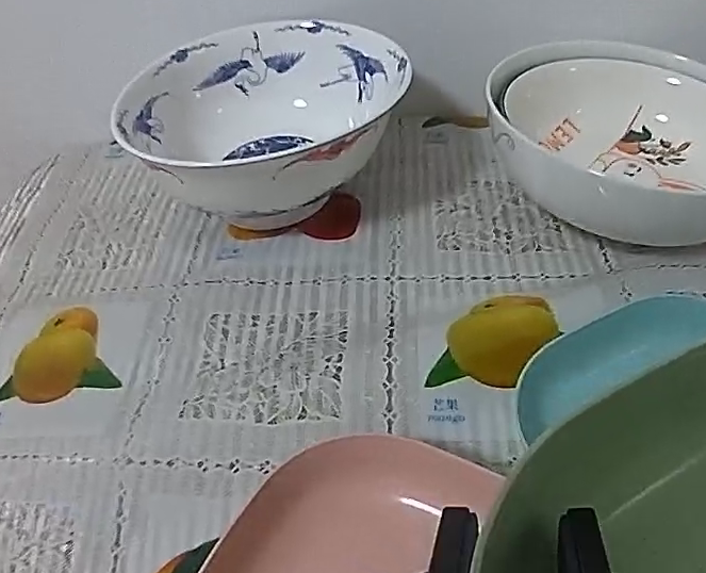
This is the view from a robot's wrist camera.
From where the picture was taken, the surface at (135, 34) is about 45.9 cm away.
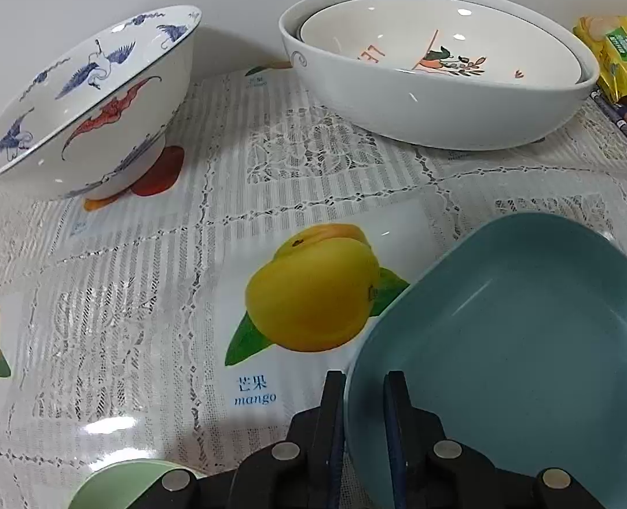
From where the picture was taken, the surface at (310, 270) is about 15.0 cm away.
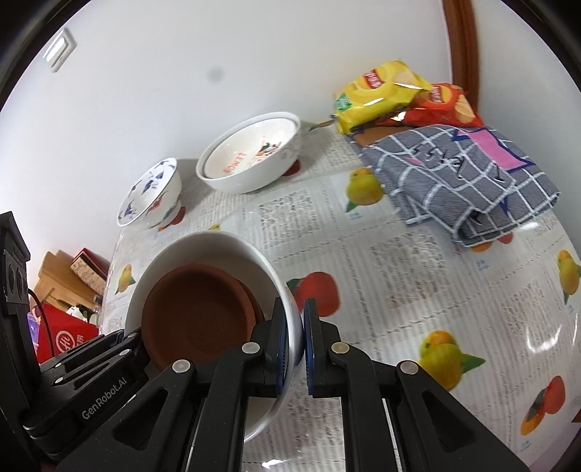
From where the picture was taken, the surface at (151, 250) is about 38.9 cm away.
